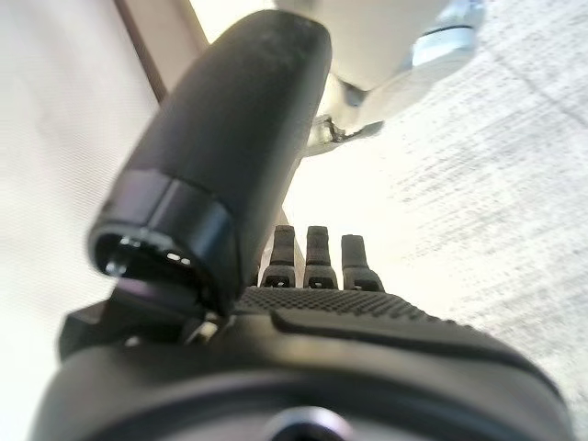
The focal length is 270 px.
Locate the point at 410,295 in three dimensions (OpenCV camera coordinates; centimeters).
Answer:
(28.0, 15.2, 56.2)

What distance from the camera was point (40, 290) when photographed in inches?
10.96

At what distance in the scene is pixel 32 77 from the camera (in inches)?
11.64

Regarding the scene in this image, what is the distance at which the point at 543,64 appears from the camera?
43.4 cm

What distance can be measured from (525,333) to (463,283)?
0.462 feet

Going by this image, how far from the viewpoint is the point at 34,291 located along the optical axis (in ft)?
0.908

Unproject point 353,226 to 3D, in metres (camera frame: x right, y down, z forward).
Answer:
(0.169, 0.014, 0.570)

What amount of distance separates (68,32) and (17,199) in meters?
0.206

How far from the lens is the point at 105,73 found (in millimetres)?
342

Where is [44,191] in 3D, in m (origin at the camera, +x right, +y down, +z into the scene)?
(-0.230, -0.028, 0.286)

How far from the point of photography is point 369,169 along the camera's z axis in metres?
0.535

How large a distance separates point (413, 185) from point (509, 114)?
0.179 meters

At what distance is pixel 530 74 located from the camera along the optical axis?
0.441 metres

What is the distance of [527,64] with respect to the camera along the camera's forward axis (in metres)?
0.439

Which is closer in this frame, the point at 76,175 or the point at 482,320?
the point at 76,175

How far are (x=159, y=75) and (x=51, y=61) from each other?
0.400 ft

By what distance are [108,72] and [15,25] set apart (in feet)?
0.312

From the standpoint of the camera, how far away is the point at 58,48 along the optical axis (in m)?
0.315

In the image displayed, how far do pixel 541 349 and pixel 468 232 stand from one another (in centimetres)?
26.1

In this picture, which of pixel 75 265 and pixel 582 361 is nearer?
pixel 75 265
